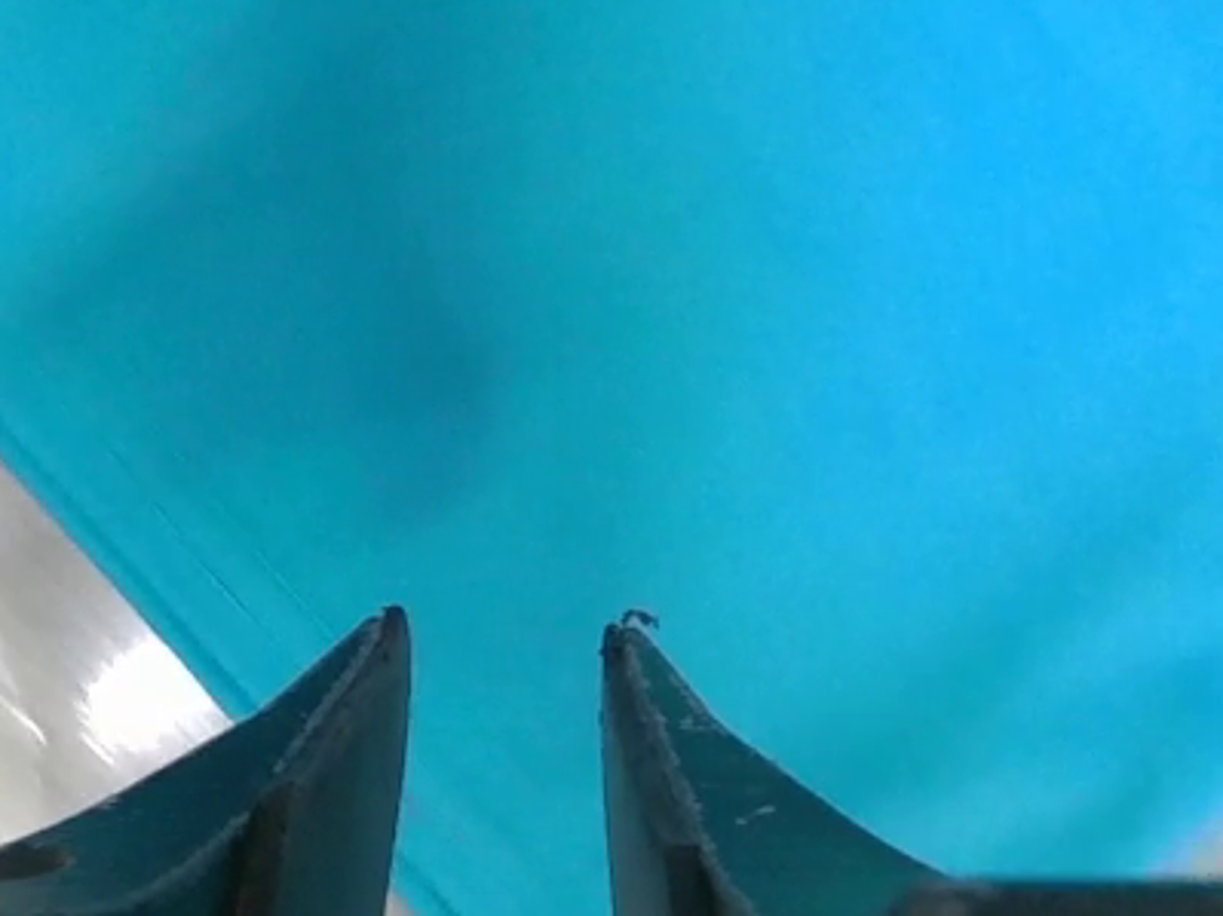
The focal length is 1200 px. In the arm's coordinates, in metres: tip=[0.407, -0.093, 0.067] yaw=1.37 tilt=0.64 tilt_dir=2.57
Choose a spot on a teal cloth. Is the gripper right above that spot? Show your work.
Teal cloth: at (899, 225)
Where the gripper would land: (434, 522)
Gap right in the picture ≈ 0.079 m
Gap up in the picture ≈ 0.048 m
Picture right, in the arm's axes = (cos(yaw), sin(yaw)) = (cos(1.37), sin(1.37)) = (0.199, 0.980)
Picture up, in the arm's axes = (-sin(yaw), cos(yaw)) = (-0.980, 0.199)
Move = gap right × picture right + gap up × picture up = 0.079 × (0.199, 0.980) + 0.048 × (-0.980, 0.199) = (-0.031, 0.087) m
New position = tip + move = (0.407, -0.093) + (-0.031, 0.087) = (0.376, -0.006) m
Length of the move = √((-0.031)² + 0.087²) = 0.092 m
Lined up (within 0.02 m)? 0.092 ≥ 0.02, so no
